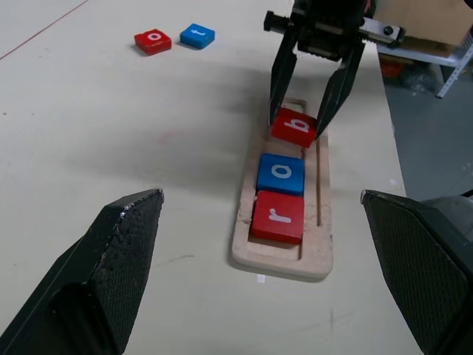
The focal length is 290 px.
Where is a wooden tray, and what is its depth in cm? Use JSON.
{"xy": [309, 259], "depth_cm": 17.5}
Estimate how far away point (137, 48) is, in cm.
32.2
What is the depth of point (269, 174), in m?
0.206
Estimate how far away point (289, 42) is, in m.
0.210
